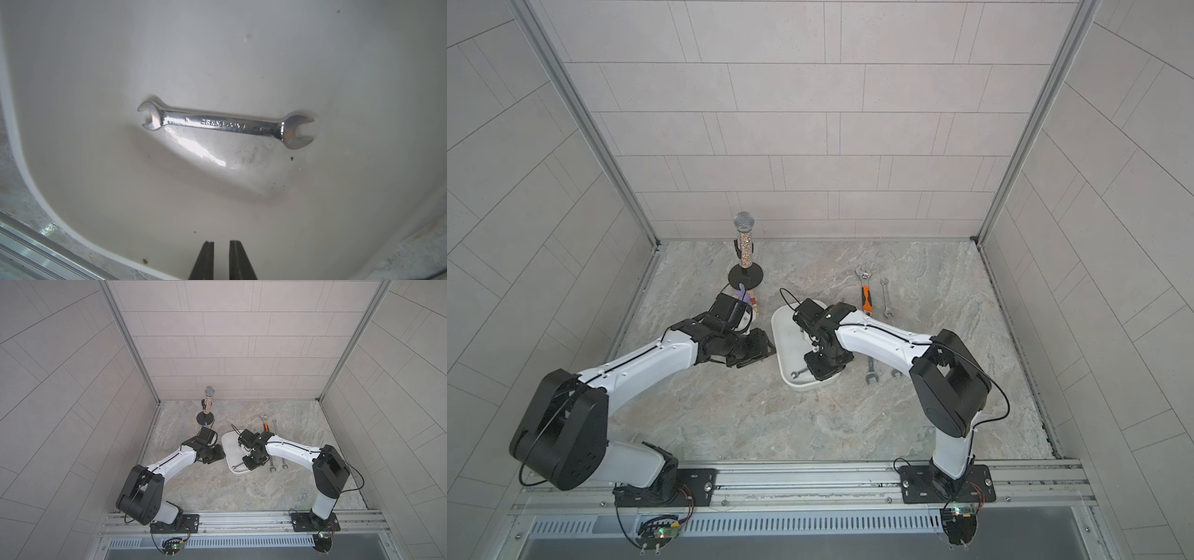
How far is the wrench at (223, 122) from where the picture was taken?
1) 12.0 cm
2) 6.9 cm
1
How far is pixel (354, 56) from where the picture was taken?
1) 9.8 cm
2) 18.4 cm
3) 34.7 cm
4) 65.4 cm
1
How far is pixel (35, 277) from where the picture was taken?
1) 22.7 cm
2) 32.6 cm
1
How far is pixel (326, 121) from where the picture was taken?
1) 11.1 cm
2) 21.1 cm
1
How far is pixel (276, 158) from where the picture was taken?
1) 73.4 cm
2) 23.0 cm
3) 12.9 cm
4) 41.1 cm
3
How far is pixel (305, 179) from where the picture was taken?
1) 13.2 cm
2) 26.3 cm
1
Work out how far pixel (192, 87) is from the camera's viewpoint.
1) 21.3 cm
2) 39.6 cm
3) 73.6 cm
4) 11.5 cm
4
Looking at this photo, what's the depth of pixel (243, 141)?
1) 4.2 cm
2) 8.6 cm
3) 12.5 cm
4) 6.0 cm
3
